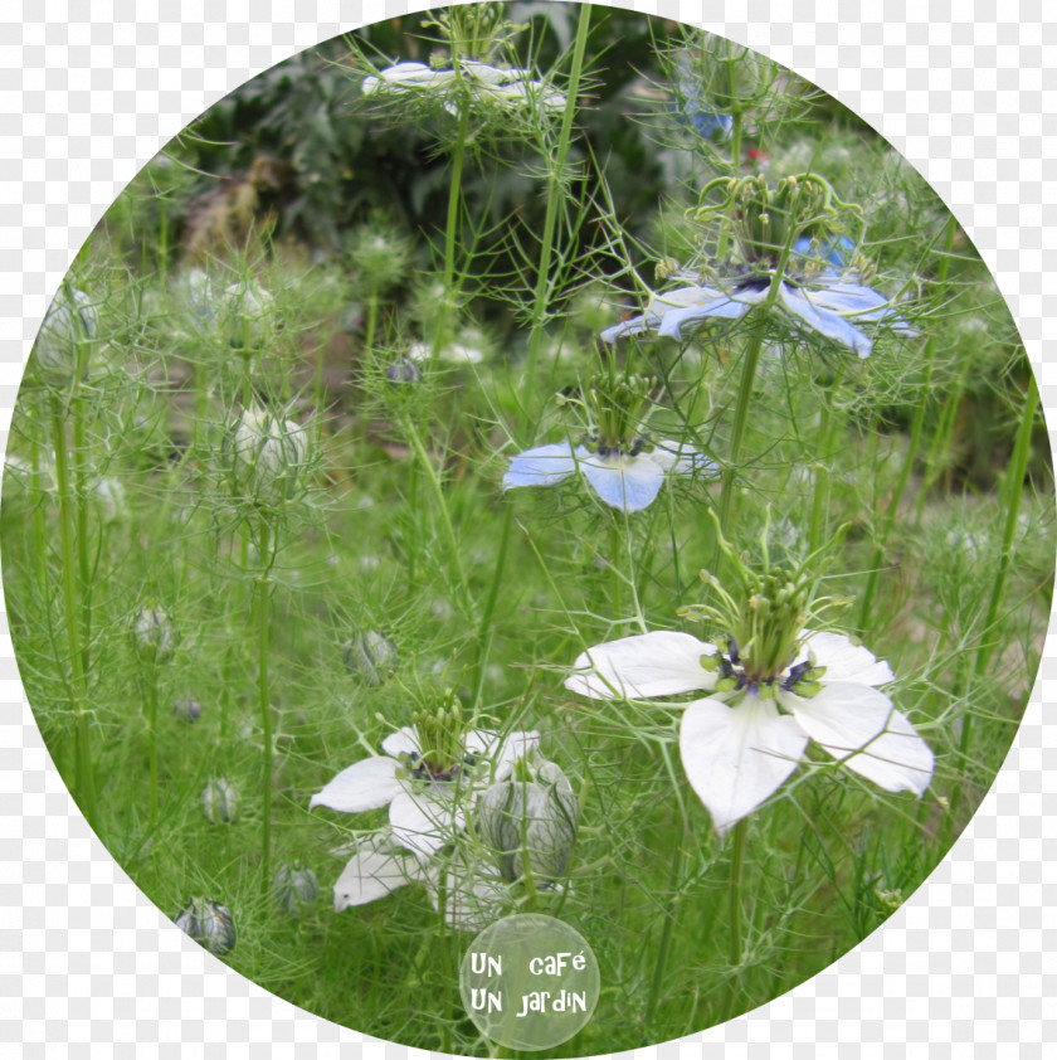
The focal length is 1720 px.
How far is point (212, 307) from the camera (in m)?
0.311
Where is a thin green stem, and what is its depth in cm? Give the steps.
Pixel: (1003, 562)
Endpoints: (954, 815), (1033, 377)
Span in the image = sqrt((1033 - 954)^2 + (815 - 377)^2) = 445 px
Real span: about 7.4 cm
Depth = focal length * real span / span in the image = 1720 * 7.4 / 445 = 28.6 cm
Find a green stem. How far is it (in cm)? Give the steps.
Pixel: (71, 616)
Endpoints: (55, 397), (89, 823)
Span in the image = sqrt((89 - 55)^2 + (823 - 397)^2) = 427 px
Real span: about 6.6 cm
Depth = focal length * real span / span in the image = 1720 * 6.6 / 427 = 26.6 cm
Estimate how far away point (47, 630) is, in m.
0.276
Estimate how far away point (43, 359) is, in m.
0.254
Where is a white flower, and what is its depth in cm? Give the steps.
Pixel: (754, 720)
Endpoints: (570, 677), (930, 750)
Span in the image = sqrt((930 - 570)^2 + (750 - 677)^2) = 367 px
Real span: about 4.6 cm
Depth = focal length * real span / span in the image = 1720 * 4.6 / 367 = 21.6 cm
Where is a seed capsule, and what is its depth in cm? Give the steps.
Pixel: (530, 823)
Endpoints: (517, 879), (540, 762)
Span in the image = sqrt((540 - 517)^2 + (879 - 762)^2) = 119 px
Real span: about 1.6 cm
Depth = focal length * real span / span in the image = 1720 * 1.6 / 119 = 23.1 cm
